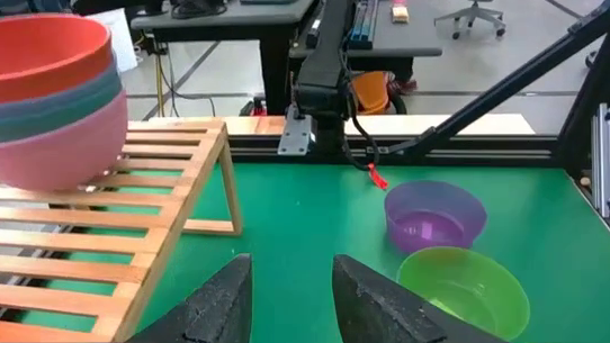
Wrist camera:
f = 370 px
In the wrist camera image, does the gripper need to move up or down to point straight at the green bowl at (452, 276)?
Down
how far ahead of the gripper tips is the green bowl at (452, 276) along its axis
10.3 inches
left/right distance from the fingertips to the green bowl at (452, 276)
8.1 inches right
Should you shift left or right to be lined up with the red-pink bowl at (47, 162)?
Left
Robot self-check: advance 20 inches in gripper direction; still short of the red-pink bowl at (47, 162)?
No
